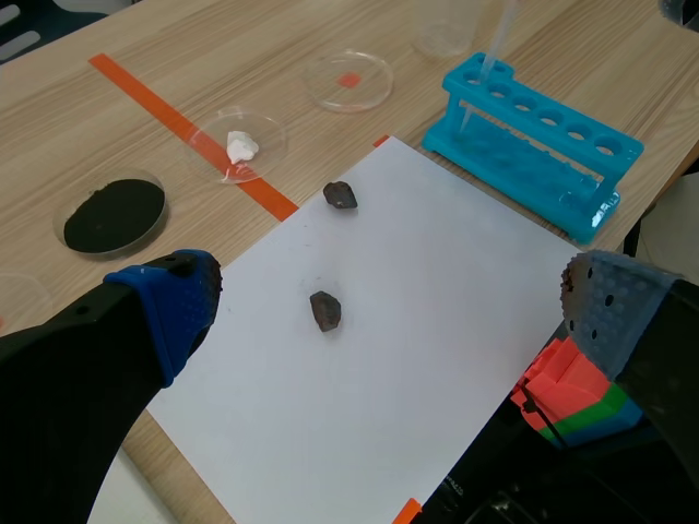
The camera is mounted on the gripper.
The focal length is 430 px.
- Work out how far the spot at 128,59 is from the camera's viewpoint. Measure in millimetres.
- Somewhere near 466 millimetres.
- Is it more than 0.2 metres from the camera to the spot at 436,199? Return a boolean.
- True
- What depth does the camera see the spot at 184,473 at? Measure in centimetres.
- It's roughly 25.3 centimetres from the lens.
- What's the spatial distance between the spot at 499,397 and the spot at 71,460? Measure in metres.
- Straight line: 0.255 metres.
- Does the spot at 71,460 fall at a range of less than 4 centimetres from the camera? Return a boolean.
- False
